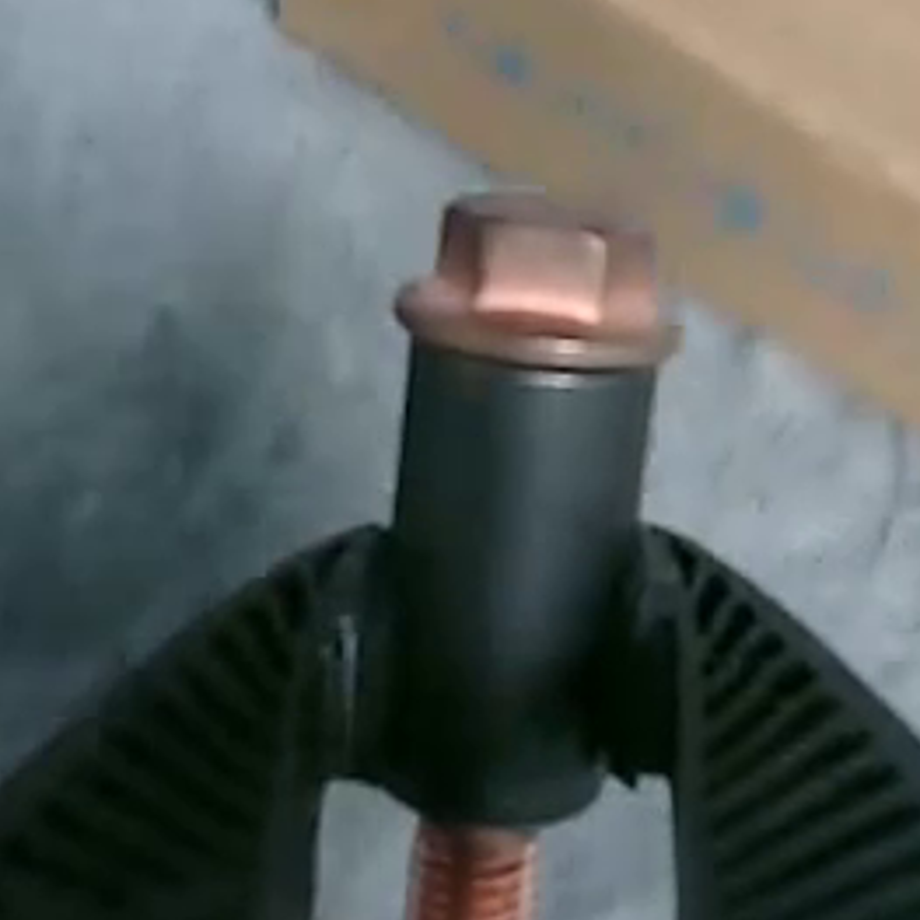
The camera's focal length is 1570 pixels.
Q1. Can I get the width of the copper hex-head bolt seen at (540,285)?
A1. 1.2 cm

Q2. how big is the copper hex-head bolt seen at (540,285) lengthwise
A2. 1.7 cm

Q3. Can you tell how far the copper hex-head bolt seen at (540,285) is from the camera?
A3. 11.3 cm

